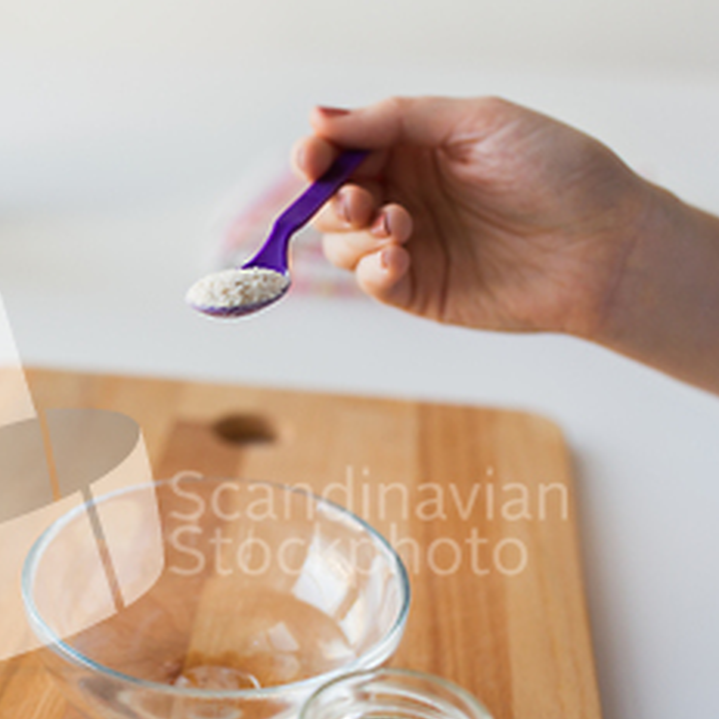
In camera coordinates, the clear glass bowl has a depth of 0.788 m.
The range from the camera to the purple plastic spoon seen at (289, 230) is 0.797 m.
